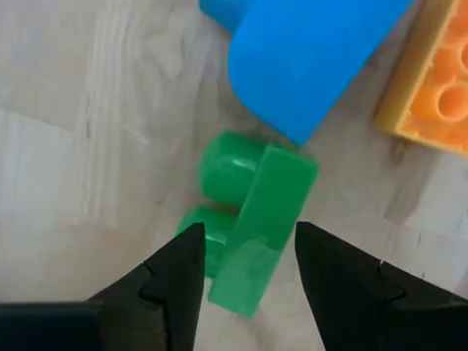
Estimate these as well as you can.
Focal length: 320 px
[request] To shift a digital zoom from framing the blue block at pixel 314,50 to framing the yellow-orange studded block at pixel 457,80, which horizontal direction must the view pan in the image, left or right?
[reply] Right
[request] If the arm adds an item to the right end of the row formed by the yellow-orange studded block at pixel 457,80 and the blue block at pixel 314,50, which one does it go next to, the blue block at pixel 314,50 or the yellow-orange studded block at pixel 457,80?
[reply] The yellow-orange studded block
